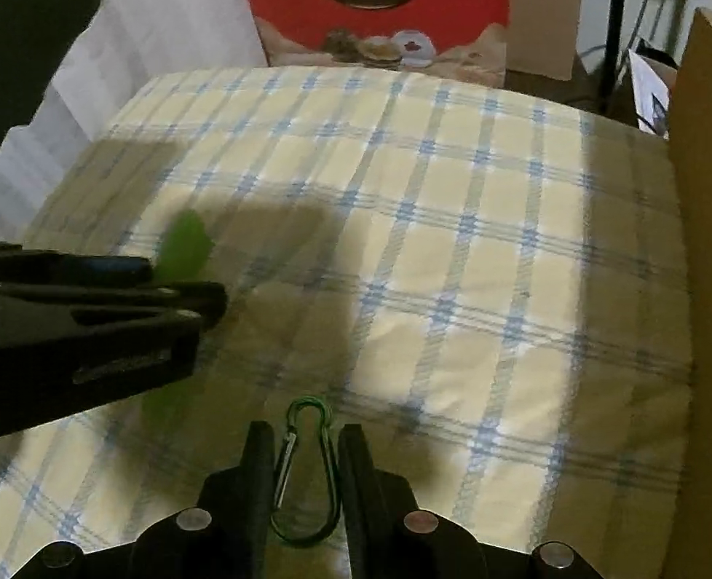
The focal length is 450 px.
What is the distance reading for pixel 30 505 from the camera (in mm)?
144

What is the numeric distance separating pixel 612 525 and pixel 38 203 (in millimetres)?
510

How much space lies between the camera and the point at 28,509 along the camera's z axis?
0.143 metres

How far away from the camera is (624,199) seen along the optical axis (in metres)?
0.197

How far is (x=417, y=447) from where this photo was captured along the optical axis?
0.148 metres

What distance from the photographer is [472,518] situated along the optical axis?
132 mm

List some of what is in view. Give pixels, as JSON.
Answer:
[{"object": "small green carabiner", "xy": [299, 537]}]

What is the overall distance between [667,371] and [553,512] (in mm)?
77

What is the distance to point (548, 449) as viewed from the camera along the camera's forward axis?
5.59 inches

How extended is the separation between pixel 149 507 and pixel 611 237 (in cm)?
23.0

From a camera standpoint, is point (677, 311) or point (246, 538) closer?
point (246, 538)

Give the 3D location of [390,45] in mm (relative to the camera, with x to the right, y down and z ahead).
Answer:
(50, -302, 497)

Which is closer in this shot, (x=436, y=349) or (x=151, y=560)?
(x=151, y=560)

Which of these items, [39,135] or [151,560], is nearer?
[151,560]

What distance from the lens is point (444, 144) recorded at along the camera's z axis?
227 millimetres

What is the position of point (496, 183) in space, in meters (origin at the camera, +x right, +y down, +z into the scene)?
(0.070, -0.052, 0.210)

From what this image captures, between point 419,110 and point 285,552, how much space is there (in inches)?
9.04

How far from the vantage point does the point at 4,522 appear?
0.139 meters
